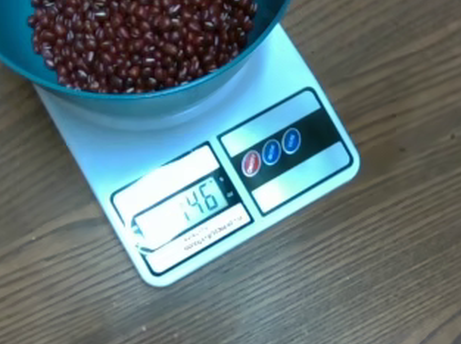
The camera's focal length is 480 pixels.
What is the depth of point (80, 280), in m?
0.293
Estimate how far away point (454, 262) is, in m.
0.304
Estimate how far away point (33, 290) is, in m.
0.291
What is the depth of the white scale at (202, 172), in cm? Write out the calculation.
True size ≈ 15.2 cm
Edge pixels: (94, 192), (310, 71)
Size in pixels = sqrt((310 - 94)^2 + (192 - 71)^2) = 248 px
Depth = focal length * true size / size in pixels = 480 * 15.2 / 248 = 29.4 cm
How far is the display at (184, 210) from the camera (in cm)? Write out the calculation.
True size ≈ 5.3 cm
Edge pixels: (143, 234), (220, 191)
Size in pixels = sqrt((220 - 143)^2 + (234 - 191)^2) = 88 px
Depth = focal length * true size / size in pixels = 480 * 5.3 / 88 = 28.9 cm
